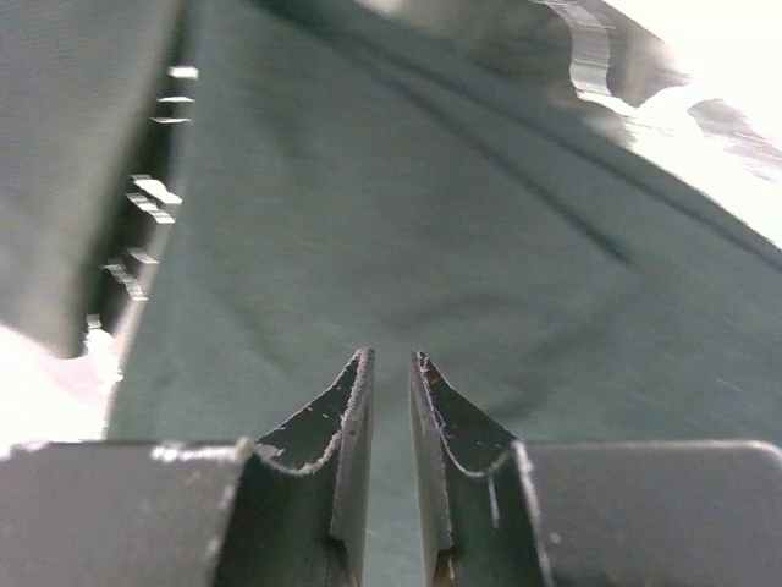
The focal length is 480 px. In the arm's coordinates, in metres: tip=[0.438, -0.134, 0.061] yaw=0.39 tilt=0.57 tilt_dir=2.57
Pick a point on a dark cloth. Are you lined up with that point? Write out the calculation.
Dark cloth: at (392, 201)
Going straight down, the gripper lands at: (433, 300)
Gap right in the picture ≈ -0.015 m
Gap up in the picture ≈ 0.040 m
Picture right, in the arm's axes = (cos(yaw), sin(yaw)) = (cos(0.39), sin(0.39)) = (0.925, 0.380)
Picture up, in the arm's axes = (-sin(yaw), cos(yaw)) = (-0.380, 0.925)
Move = gap right × picture right + gap up × picture up = -0.015 × (0.925, 0.380) + 0.040 × (-0.380, 0.925) = (-0.029, 0.031) m
Target = tip + move = (0.438, -0.134) + (-0.029, 0.031) = (0.409, -0.103) m
Distance to move = √((-0.029)² + 0.031²) = 0.042 m
Lined up (within 0.02 m)? 0.042 ≥ 0.02, so no
